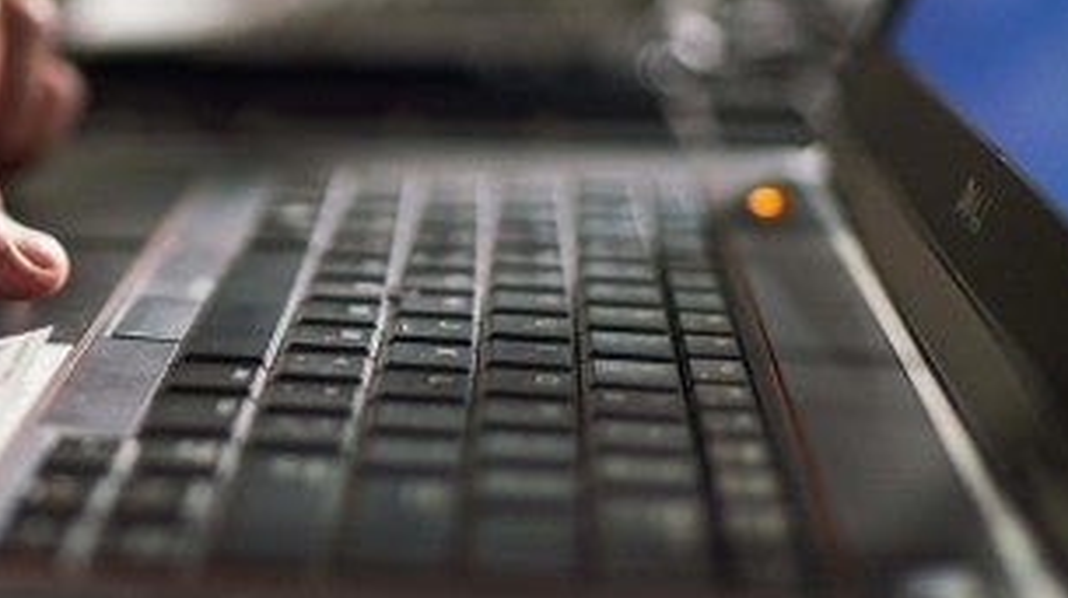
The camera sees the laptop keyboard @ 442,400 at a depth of 0.454 m.
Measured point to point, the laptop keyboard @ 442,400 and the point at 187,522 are 0.065 m apart.
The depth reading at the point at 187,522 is 0.406 m.
